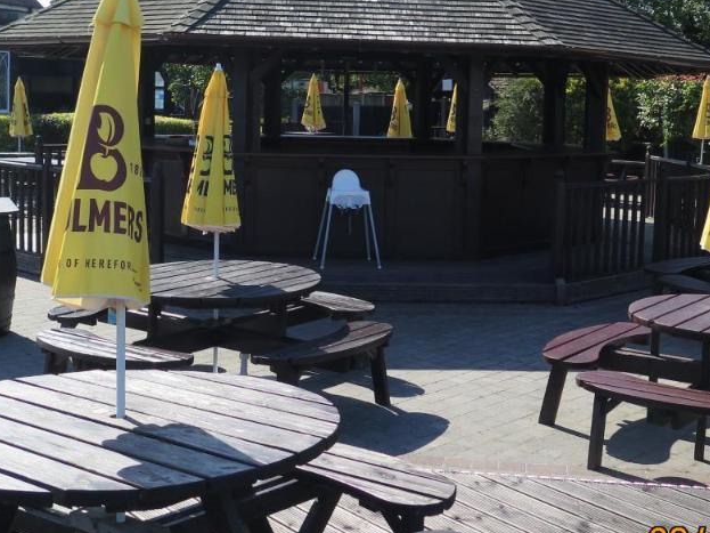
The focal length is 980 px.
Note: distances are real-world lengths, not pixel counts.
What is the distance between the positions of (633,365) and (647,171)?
24.5 feet

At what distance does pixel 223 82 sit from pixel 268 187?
3.83 meters

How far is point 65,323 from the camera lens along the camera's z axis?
7.02 metres

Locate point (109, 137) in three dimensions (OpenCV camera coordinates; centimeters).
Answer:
(-82, -43, 329)

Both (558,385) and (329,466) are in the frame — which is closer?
(329,466)

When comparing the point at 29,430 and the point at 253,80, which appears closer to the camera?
the point at 29,430

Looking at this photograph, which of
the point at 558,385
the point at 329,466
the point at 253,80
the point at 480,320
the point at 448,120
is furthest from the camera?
the point at 448,120

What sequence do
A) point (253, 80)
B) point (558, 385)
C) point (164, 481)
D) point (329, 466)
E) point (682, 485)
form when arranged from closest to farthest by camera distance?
point (164, 481) < point (329, 466) < point (682, 485) < point (558, 385) < point (253, 80)

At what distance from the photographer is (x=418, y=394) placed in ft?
23.2

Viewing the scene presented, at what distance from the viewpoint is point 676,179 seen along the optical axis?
1117 centimetres

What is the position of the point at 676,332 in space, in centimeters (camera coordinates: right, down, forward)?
(189, 38, 575)

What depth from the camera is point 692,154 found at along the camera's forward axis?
23576 millimetres

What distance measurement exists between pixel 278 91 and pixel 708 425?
1059 centimetres

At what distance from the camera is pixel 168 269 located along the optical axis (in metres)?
7.48

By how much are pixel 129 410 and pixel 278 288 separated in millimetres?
3181

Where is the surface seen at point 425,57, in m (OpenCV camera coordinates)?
(1.10, -3.25, 15.00)

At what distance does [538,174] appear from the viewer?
41.8 ft

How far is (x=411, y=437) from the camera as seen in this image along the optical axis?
6.10 meters

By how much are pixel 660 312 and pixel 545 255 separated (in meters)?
6.41

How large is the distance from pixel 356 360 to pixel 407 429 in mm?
1542

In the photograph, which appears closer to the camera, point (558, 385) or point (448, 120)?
point (558, 385)

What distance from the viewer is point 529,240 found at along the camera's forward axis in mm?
12899

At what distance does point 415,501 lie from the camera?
3.54 metres
